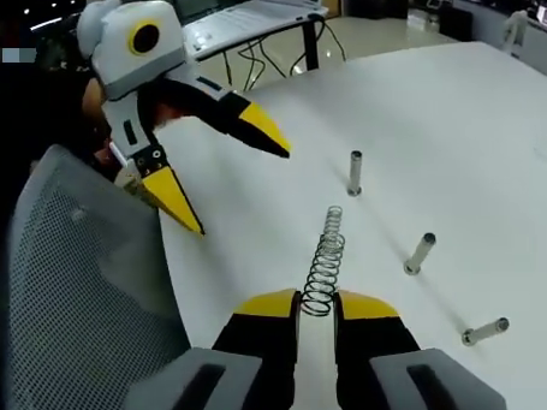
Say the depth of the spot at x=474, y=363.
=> Approx. 139 mm.
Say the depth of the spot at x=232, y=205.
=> Approx. 309 mm.
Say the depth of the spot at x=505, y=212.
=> Approx. 215 mm.
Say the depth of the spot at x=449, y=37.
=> Approx. 2834 mm.
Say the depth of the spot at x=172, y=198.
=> Approx. 154 mm.
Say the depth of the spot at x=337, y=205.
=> Approx. 280 mm.
